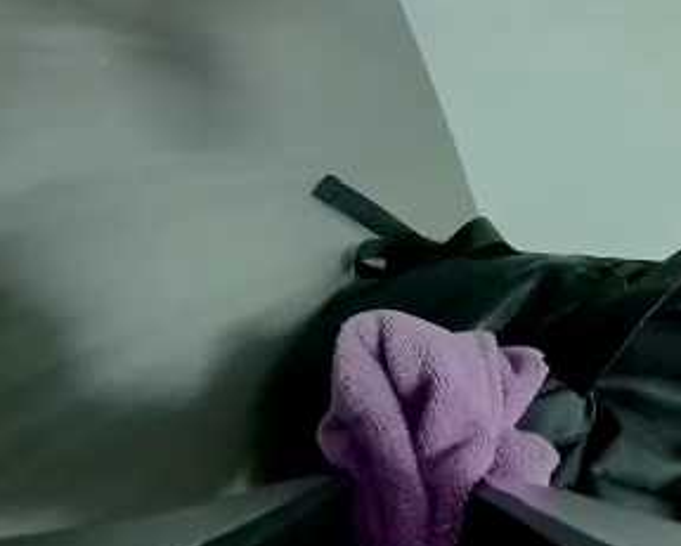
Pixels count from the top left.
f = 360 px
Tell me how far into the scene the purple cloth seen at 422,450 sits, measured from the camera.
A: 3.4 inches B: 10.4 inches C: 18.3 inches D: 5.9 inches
A
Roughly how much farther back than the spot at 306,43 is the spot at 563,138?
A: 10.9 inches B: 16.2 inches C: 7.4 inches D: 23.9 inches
C
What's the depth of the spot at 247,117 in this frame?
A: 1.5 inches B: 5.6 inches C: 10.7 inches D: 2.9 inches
C
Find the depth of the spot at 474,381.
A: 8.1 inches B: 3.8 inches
B
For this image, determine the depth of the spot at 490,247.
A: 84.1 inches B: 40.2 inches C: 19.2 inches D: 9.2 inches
D
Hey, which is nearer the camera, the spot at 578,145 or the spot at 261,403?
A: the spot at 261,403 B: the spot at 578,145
A
